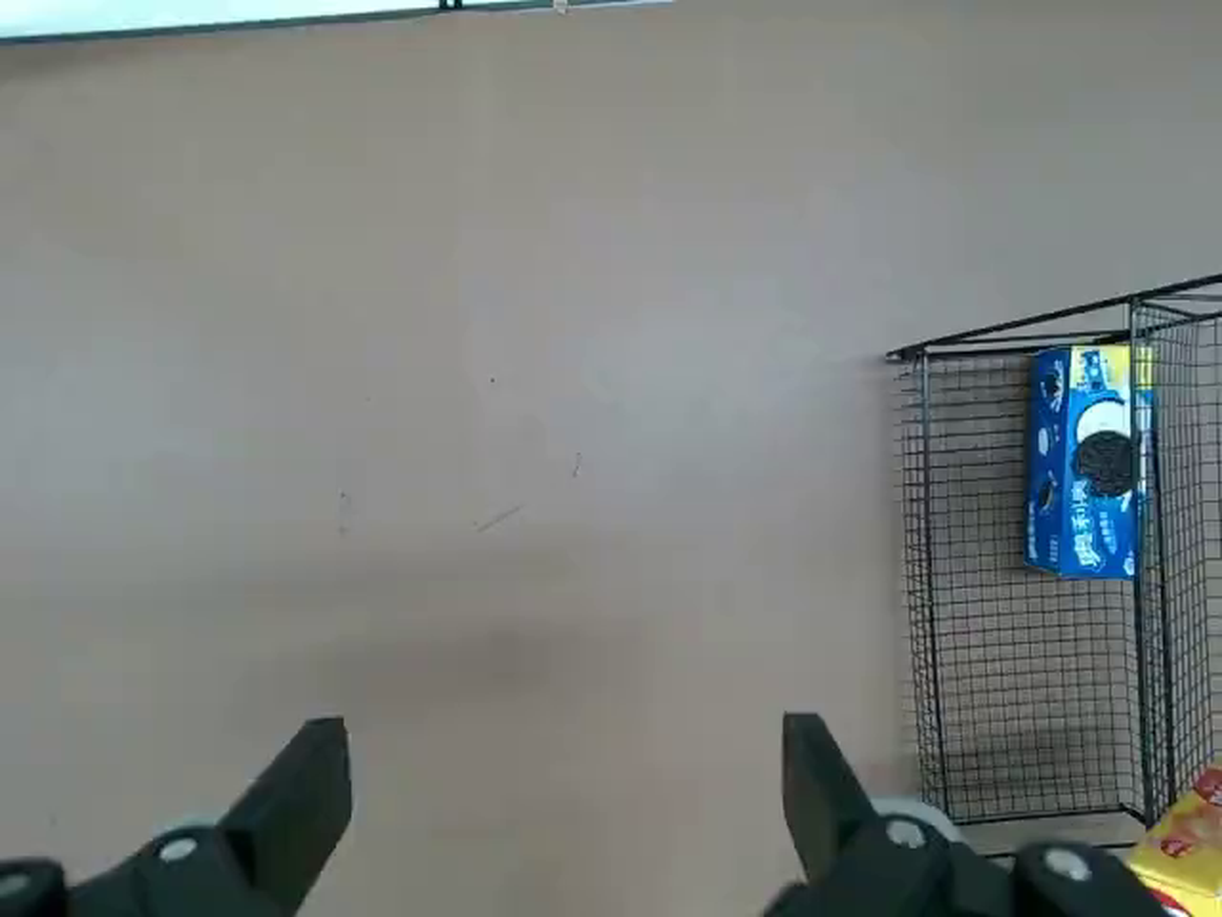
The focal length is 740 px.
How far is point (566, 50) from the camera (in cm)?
60.4
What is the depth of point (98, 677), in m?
0.612
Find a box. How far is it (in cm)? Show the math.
Location: (1079, 428)
Opposite edges: (1082, 578), (1094, 347)
Apparent size = √((1094 − 1082)² + (578 − 347)²) = 231 px
True size ≈ 17.3 cm
Depth = focal length × true size ÷ apparent size = 740 × 17.3 ÷ 231 = 55.4 cm
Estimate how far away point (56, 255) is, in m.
0.605
